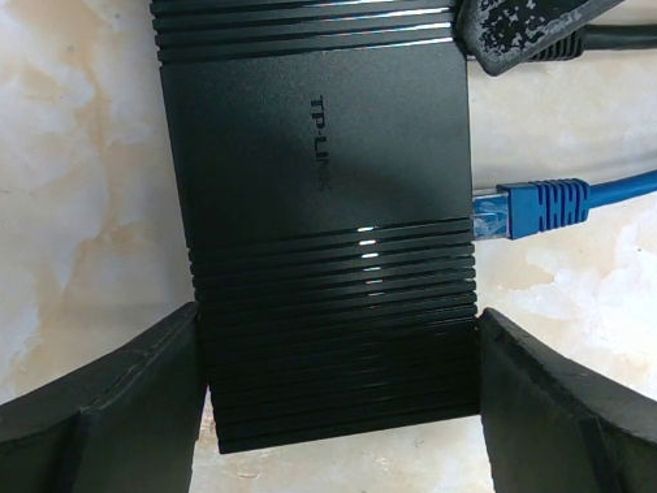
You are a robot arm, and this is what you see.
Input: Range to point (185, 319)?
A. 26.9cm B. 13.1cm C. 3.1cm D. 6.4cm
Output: B
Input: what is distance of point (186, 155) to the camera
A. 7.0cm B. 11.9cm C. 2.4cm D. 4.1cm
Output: B
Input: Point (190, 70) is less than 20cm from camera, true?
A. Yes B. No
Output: A
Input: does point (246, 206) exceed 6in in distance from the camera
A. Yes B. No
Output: B
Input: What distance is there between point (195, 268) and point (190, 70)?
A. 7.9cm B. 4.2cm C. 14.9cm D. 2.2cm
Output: B
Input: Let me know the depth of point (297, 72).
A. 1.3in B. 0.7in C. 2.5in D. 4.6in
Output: D
